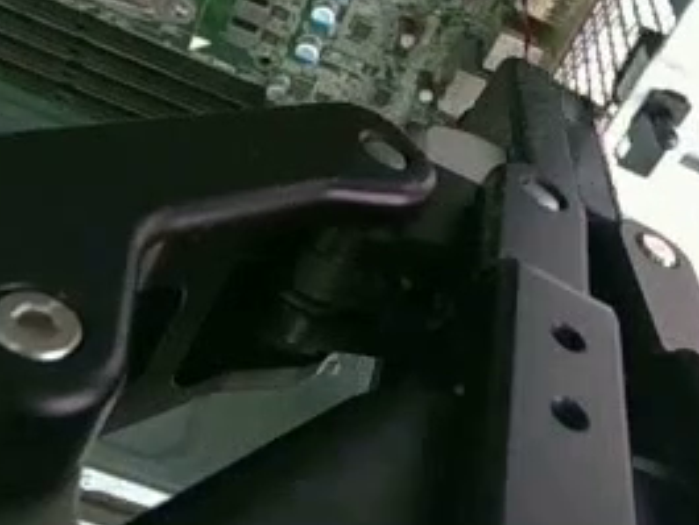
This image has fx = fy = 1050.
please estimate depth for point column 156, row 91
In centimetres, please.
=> 38.0 cm
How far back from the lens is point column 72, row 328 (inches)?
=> 3.1 in
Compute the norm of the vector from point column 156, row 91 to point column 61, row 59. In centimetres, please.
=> 3.5 cm
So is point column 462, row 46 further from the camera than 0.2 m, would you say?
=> yep
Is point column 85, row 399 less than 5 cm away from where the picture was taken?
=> nope
